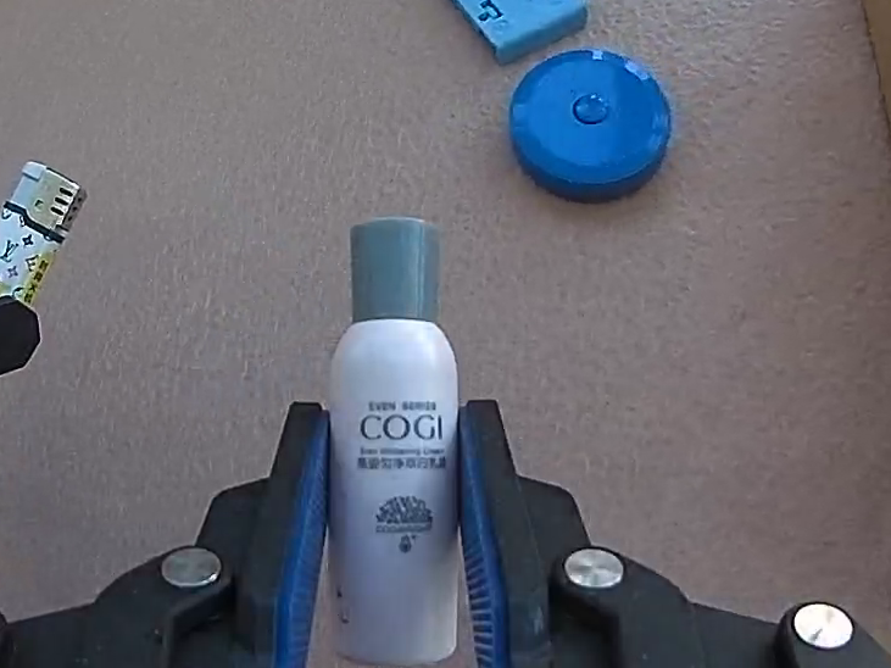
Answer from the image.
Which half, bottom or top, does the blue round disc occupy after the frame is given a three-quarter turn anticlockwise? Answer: bottom
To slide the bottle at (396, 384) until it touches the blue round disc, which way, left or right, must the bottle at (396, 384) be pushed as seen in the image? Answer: right
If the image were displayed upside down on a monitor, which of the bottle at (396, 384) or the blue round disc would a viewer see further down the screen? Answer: the blue round disc
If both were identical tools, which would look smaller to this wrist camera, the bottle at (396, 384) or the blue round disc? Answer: the blue round disc
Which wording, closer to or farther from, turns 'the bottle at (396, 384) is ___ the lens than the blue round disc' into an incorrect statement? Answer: farther from
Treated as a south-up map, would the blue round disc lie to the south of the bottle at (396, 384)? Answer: yes
